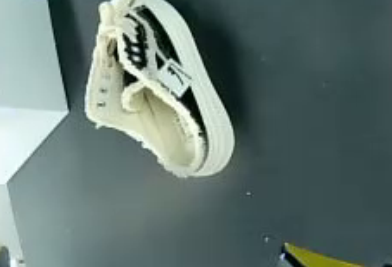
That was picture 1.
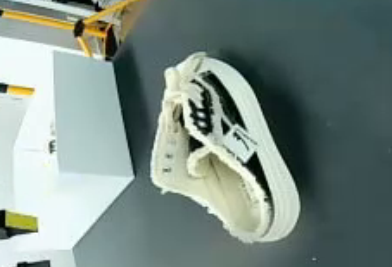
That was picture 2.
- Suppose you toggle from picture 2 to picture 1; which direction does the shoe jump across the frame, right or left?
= left
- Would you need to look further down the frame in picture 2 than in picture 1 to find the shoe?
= yes
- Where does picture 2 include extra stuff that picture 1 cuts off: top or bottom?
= top
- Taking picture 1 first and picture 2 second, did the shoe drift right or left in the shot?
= right
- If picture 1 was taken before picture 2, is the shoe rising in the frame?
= no
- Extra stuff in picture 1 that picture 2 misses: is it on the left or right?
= right
